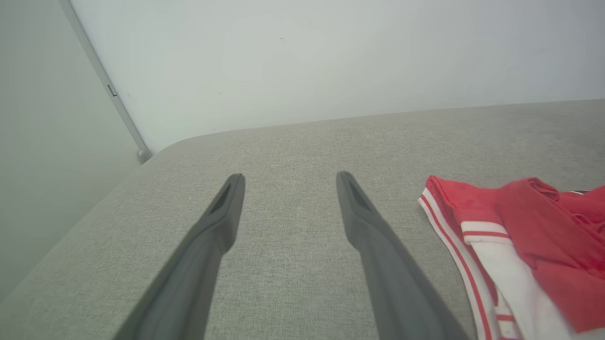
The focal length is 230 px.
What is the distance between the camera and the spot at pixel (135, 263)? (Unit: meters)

About 0.242 meters.

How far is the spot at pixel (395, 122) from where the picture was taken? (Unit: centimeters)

About 43.8 centimeters.

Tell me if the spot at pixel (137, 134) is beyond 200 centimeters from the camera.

No.

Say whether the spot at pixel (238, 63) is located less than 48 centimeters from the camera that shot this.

No.

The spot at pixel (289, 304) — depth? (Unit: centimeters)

About 18.8 centimeters.

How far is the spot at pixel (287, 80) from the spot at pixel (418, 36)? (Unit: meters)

About 0.348 meters.

